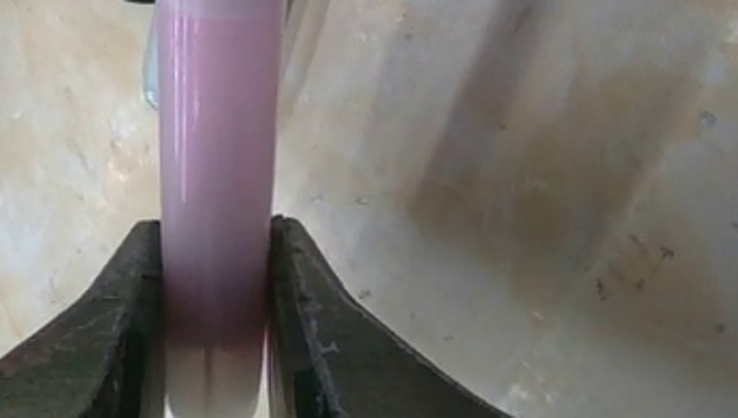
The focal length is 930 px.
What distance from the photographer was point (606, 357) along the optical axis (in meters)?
0.14

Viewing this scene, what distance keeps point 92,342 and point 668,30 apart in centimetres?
7.7

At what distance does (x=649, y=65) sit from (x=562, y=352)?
4.4 cm

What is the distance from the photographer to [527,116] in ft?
0.43

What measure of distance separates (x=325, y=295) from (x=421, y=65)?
0.05 m

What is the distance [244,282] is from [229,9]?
0.129 ft

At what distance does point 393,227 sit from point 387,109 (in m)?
0.02

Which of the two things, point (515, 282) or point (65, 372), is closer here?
point (65, 372)

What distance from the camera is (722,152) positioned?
0.384 feet

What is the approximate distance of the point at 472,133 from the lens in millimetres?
139

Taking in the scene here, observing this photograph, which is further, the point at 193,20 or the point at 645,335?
the point at 645,335

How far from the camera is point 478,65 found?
0.442ft

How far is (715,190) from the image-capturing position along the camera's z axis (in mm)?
119

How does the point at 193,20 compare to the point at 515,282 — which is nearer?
the point at 193,20

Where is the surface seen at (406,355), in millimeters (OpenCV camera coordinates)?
(3, 14, 93)

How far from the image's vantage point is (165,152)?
109mm

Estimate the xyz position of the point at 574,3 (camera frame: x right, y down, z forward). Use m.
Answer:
(0.026, -0.027, 0.123)

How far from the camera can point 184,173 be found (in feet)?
0.35

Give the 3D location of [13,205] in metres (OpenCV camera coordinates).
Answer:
(-0.095, -0.001, 0.238)

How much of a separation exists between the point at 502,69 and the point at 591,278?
0.03 meters

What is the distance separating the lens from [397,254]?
155mm
